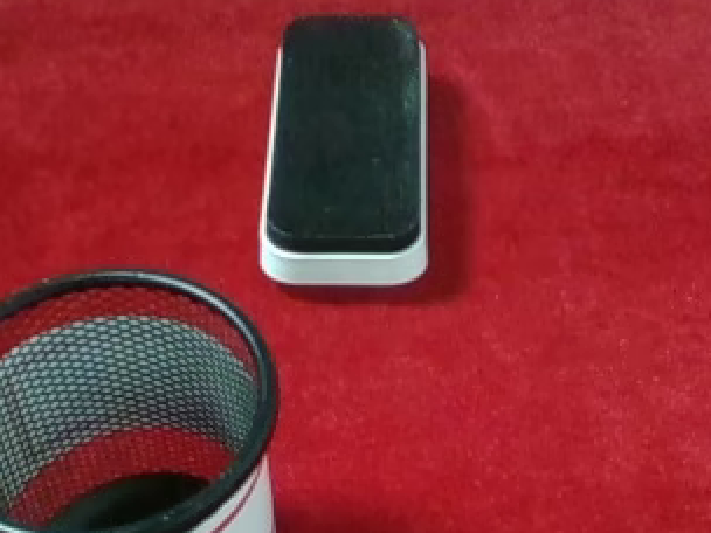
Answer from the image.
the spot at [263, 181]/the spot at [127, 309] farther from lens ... spot at [263, 181]
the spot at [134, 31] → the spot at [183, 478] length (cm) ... 24.1
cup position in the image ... [104, 492]
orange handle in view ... No.
